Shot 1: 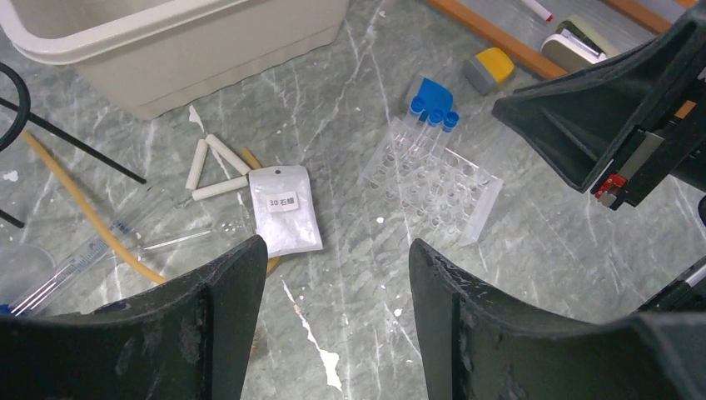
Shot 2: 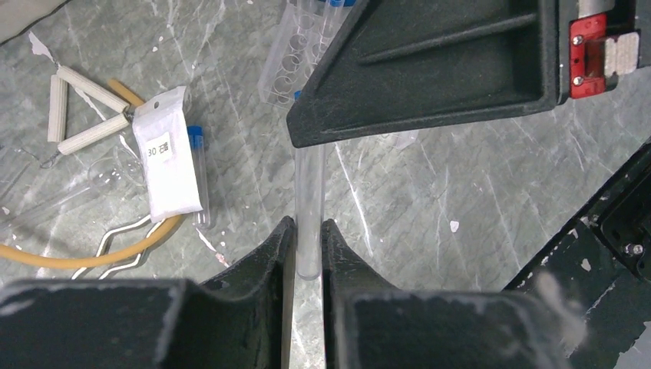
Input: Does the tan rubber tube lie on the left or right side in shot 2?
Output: left
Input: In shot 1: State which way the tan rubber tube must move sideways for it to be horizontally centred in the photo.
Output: right
